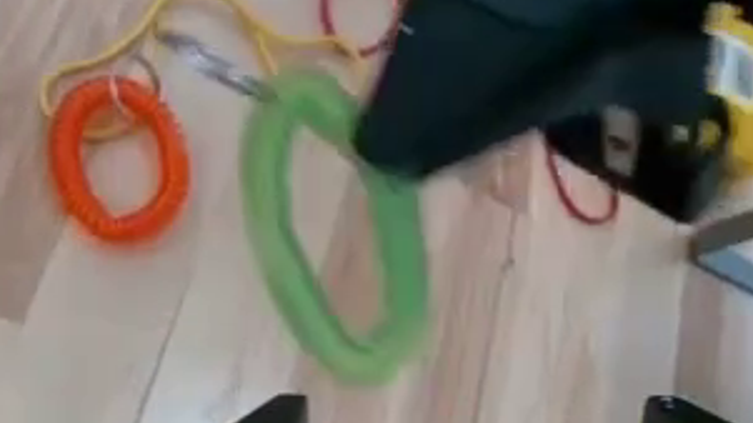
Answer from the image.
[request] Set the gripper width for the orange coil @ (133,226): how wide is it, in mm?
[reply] 43mm
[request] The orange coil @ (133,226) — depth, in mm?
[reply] 265mm
